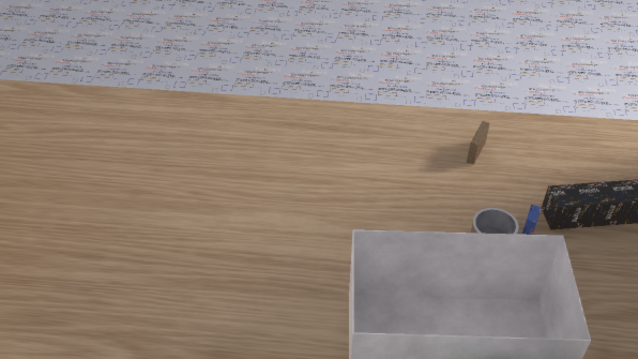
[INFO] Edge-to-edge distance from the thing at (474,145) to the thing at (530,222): 168 millimeters
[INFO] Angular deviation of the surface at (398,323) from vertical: 90°
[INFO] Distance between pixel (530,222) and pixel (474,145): 205 millimeters
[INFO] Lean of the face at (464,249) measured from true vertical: 0°
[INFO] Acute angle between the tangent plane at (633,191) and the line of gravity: 90°
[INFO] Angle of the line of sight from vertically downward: 46°
